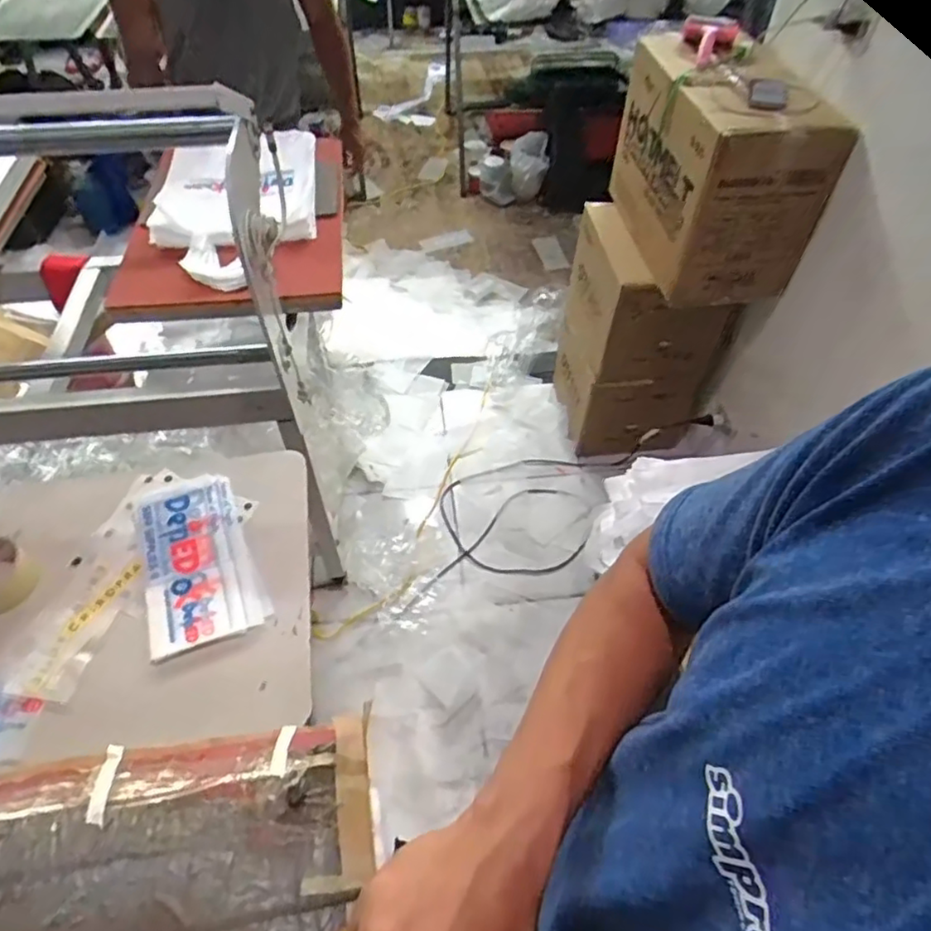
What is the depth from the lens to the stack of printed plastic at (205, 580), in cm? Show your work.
Edge pixels: (164, 487), (214, 642)
Real span parallel to the image plane ≈ 20.9 cm
Apparent span = √((214 − 164)² + (642 − 487)²) = 163 px
Focal length ≈ 620 px
Distance from the camera = focal length × real span ÷ apparent span = 620 × 20.9 ÷ 163 = 79.5 cm
